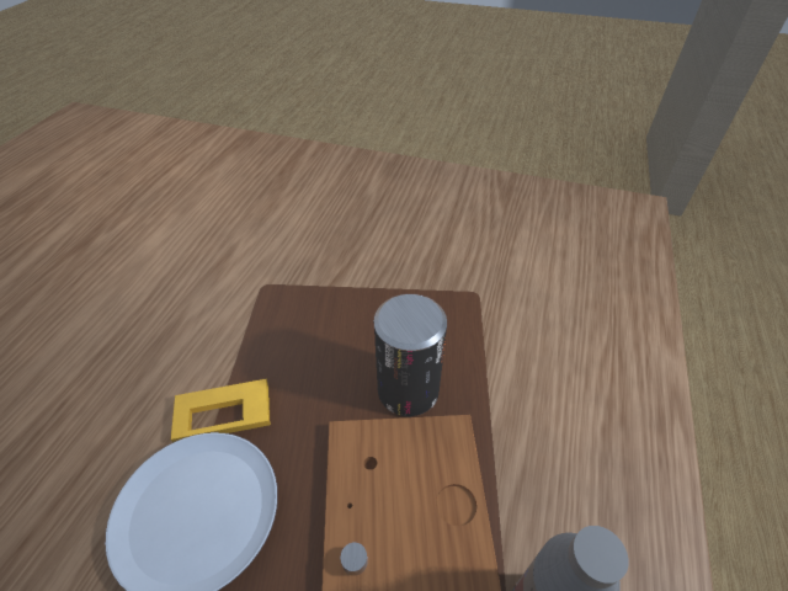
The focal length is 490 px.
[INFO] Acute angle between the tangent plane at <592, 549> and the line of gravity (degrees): 90
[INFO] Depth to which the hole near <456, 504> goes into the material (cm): 0.4
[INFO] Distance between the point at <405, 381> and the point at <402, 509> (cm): 11.1
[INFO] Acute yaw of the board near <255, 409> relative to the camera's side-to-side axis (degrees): 12
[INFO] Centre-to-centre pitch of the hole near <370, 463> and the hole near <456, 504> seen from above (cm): 8.6
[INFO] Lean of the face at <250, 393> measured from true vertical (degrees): 89
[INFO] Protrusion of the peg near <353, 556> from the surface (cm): 1.4
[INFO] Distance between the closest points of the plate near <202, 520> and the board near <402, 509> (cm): 4.4
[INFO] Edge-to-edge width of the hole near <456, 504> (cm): 3.6
